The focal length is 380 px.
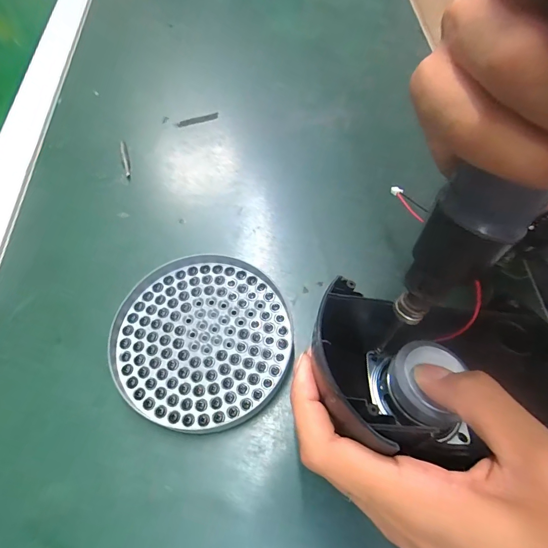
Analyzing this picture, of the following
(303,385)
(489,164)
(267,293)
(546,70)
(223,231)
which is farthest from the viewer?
(223,231)

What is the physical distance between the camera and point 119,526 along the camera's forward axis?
0.210 metres

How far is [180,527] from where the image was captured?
0.209 meters

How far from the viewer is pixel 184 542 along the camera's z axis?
206mm

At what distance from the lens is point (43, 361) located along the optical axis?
0.249 metres

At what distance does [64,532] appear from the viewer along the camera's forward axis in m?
0.206

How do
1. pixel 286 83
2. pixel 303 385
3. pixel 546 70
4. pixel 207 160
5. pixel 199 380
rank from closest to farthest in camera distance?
1. pixel 546 70
2. pixel 303 385
3. pixel 199 380
4. pixel 207 160
5. pixel 286 83

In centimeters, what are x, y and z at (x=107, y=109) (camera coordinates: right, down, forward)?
(-16.6, -16.4, 37.6)

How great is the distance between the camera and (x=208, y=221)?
0.308 m

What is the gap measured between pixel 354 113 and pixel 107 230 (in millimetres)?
253

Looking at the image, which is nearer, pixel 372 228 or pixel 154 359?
pixel 154 359

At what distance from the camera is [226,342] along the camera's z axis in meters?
0.245

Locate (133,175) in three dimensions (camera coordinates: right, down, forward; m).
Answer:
(-0.123, -0.086, 0.330)

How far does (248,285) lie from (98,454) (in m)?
0.137

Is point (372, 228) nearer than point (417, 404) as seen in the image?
No

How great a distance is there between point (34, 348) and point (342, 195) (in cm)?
25.8

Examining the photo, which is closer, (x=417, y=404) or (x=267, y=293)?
(x=417, y=404)

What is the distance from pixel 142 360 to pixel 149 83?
1.002 feet

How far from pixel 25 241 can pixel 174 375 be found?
16.5 centimetres

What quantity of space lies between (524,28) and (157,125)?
0.333 m

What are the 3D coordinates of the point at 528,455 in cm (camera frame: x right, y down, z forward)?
(9.7, 6.9, 14.4)

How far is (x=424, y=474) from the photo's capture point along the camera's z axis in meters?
0.145

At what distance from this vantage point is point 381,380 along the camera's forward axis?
0.671 feet
